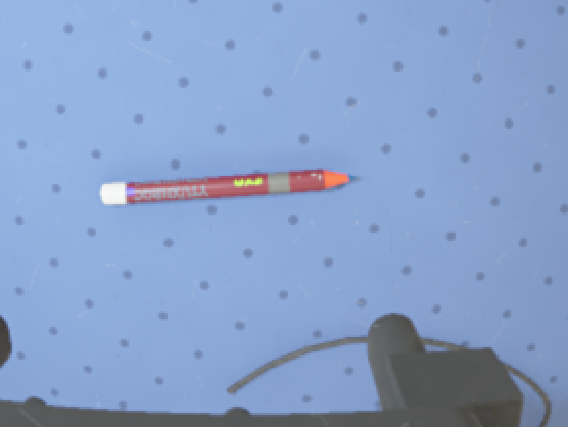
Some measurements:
Q1. What's the range from the camera to the marker located at <221, 186>?
1: 333 mm 2: 506 mm
A1. 1

Q2. Taking depth into account, what's the distance between point <323, 182> and the marker located at <221, 186>?
1: 29 mm 2: 54 mm
A2. 2

Q3. Kindly provide the distance between point <301, 295> and point <295, 43>.
1: 468 mm 2: 257 mm 3: 141 mm
A3. 3

